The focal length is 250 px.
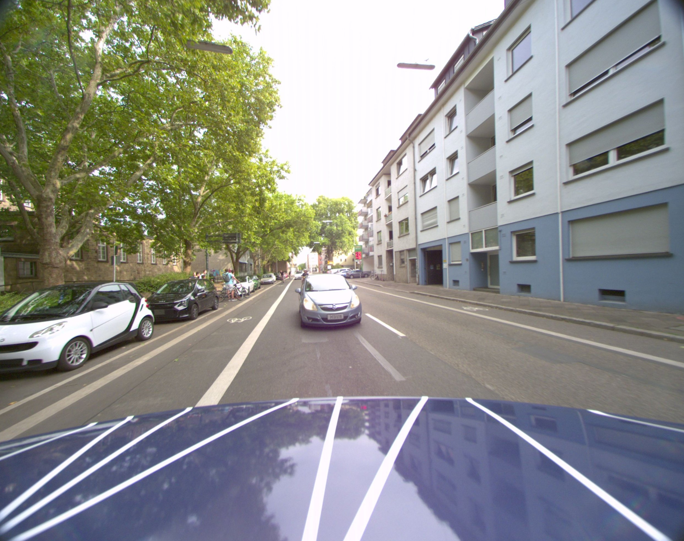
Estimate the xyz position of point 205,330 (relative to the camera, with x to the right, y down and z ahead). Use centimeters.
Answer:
(-422, 186, 776)

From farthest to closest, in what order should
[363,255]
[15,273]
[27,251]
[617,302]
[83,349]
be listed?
[363,255] → [27,251] → [15,273] → [617,302] → [83,349]

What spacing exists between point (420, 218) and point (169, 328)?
17.9 metres

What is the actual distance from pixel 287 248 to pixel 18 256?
4002cm

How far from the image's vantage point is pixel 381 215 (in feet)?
96.2

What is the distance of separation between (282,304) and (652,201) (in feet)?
44.3

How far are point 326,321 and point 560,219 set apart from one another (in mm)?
9455

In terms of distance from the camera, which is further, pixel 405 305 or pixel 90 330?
pixel 405 305

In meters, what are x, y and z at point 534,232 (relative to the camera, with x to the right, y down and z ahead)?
(8.07, -1.57, 10.52)

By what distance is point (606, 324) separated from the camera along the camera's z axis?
662 centimetres

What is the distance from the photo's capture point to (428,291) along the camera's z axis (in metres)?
16.8

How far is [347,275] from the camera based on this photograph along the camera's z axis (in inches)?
1739

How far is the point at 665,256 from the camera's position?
6793 mm

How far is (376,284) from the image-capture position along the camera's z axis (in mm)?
25529

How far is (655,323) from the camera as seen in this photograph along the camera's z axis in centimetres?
642

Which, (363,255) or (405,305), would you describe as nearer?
(405,305)

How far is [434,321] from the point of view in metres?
7.88

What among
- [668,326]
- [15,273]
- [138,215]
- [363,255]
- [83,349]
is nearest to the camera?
[83,349]

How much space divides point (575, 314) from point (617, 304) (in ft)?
4.21

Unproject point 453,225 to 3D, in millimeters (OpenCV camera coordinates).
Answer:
(7031, -2802, 15851)

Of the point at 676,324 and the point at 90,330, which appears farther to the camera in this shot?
the point at 676,324

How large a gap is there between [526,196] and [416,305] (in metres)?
6.60

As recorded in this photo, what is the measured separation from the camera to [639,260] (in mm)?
7292
